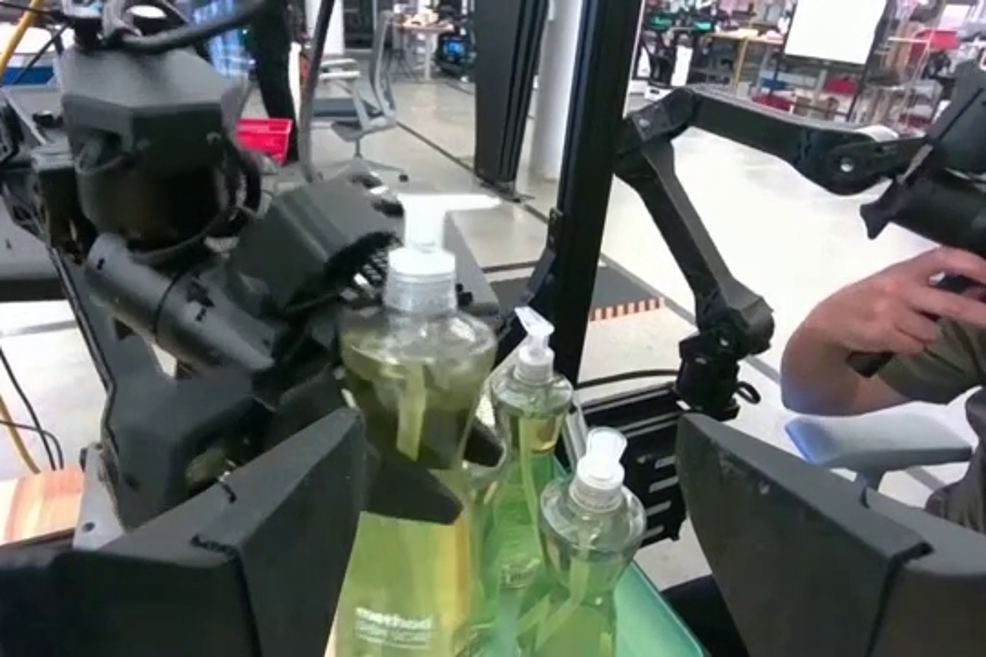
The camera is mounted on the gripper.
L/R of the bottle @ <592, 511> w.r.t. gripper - Right
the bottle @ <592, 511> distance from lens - 0.33 metres
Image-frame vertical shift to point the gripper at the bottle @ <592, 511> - Down
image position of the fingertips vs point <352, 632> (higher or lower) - Higher
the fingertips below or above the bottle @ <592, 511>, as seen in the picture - Above
